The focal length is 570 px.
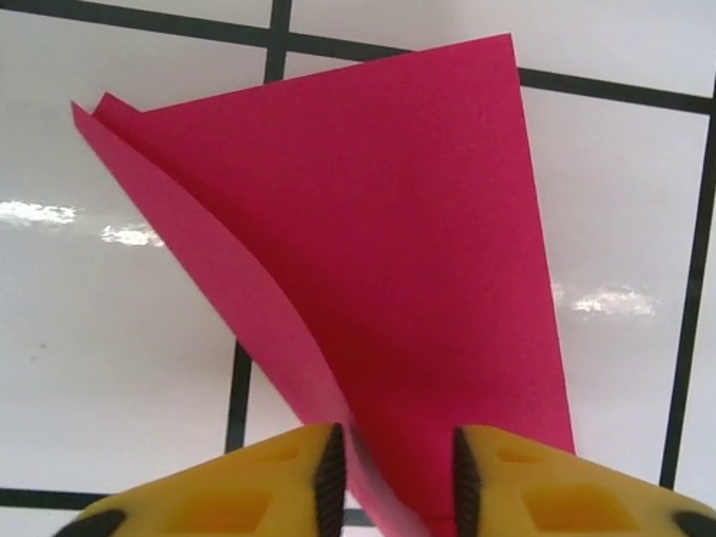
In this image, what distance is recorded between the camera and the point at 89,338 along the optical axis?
120mm

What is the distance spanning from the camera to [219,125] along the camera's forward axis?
0.373 ft

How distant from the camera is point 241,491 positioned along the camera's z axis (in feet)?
0.243

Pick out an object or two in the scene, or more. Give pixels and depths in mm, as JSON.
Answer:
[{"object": "paper plane", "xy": [367, 269], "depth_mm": 117}]

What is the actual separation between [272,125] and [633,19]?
83mm

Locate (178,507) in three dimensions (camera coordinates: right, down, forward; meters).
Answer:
(-0.021, 0.028, 0.069)

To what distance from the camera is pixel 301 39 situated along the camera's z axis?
4.57 inches

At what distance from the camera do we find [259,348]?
12.1 centimetres

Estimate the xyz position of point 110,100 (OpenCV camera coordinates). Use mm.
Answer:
(-50, -34, 115)

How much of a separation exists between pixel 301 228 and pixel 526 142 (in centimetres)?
5.1

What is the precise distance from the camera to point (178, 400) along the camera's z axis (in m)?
0.122

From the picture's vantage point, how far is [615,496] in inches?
2.64

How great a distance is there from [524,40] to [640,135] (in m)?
0.034

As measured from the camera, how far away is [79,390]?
121mm

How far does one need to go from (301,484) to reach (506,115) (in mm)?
83
